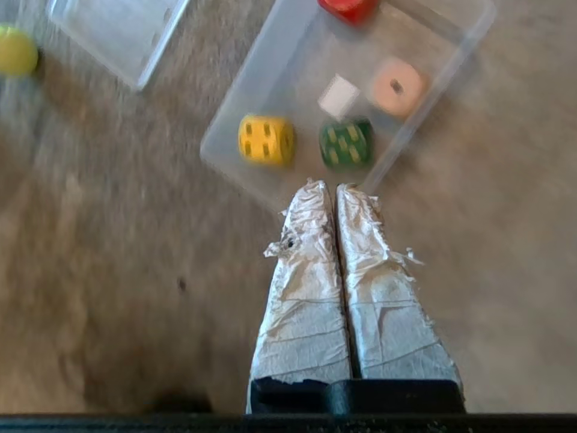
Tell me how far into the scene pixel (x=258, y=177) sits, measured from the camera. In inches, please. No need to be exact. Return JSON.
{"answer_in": 20}
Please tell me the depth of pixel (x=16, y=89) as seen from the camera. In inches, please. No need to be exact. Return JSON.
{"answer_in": 24}
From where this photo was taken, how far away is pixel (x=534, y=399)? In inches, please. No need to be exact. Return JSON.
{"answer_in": 17}
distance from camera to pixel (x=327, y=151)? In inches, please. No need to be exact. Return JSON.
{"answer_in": 16}
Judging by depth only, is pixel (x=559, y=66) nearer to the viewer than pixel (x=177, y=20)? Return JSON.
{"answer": true}
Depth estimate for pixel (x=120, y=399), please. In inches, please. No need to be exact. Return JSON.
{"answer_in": 25}
